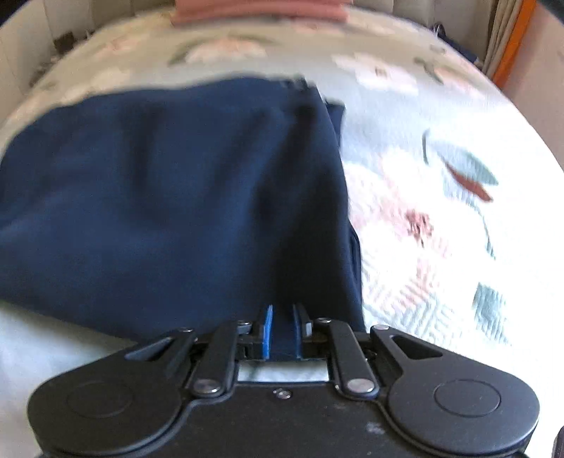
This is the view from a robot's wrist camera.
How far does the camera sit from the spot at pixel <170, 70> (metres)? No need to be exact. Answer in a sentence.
I'd say 0.38 meters.

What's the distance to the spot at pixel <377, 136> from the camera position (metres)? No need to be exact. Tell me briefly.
Roughly 0.31 meters from the viewpoint.

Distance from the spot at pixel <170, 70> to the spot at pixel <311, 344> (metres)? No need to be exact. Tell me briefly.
approx 0.52 meters

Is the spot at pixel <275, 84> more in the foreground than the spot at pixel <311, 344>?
no

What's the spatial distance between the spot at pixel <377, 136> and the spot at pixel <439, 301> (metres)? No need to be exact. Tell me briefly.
Around 0.22 meters.

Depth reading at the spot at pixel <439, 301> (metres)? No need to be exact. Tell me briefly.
Somewhere near 0.21 meters.

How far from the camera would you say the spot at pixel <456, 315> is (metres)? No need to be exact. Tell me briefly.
Maybe 0.20 meters.

